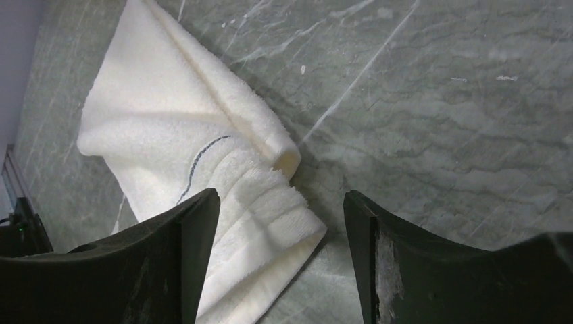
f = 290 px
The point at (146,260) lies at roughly 8 cm from the camera.
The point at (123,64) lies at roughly 29 cm from the camera.
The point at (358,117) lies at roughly 16 cm from the camera.
